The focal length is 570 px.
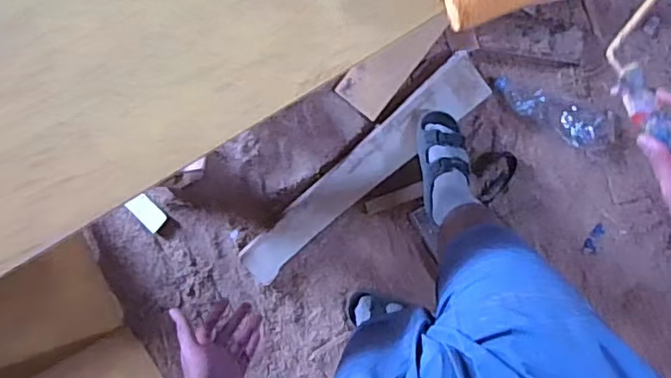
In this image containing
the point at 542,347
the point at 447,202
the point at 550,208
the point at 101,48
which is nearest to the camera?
the point at 542,347

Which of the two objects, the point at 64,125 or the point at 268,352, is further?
the point at 268,352

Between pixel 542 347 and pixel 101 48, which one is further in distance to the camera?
pixel 101 48

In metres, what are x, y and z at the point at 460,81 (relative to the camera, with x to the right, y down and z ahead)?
(0.309, -0.265, 1.407)

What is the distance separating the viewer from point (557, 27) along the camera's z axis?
1445 mm

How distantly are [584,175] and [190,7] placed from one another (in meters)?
1.11

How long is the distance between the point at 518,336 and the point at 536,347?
2.4cm

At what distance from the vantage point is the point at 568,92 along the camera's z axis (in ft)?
4.74

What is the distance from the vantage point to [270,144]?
142.7 centimetres

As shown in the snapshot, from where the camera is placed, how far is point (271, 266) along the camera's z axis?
1.46 meters

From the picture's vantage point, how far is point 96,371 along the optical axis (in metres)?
1.31

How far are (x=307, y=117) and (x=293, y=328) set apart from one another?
21.39 inches

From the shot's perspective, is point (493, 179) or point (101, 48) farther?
point (493, 179)

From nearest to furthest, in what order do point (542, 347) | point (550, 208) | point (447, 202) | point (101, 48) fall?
1. point (542, 347)
2. point (101, 48)
3. point (447, 202)
4. point (550, 208)

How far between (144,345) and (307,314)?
16.91 inches

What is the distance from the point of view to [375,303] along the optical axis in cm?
147.9

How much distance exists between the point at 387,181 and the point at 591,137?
1.725 feet

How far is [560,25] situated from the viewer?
144.3cm

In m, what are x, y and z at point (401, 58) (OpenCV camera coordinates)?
(0.163, -0.324, 1.412)

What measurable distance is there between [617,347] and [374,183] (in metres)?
0.90

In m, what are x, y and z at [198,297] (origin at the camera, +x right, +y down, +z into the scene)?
(-0.356, 0.283, 1.482)

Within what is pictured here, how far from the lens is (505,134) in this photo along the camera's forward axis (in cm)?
146.3

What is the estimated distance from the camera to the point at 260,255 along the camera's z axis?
1466 millimetres
